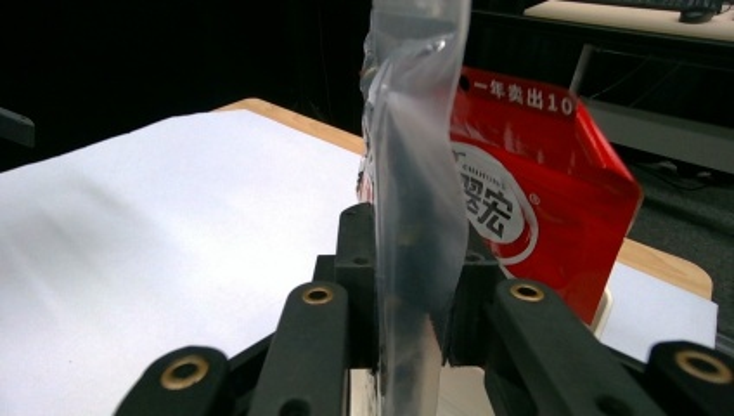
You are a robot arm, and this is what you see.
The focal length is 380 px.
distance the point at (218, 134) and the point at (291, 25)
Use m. About 1.07m
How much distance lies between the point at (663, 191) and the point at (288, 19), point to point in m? About 1.78m
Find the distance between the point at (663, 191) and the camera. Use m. About 1.67m
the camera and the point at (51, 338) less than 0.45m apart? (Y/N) Y
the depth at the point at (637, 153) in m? About 1.83m
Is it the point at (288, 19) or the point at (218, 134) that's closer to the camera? The point at (218, 134)
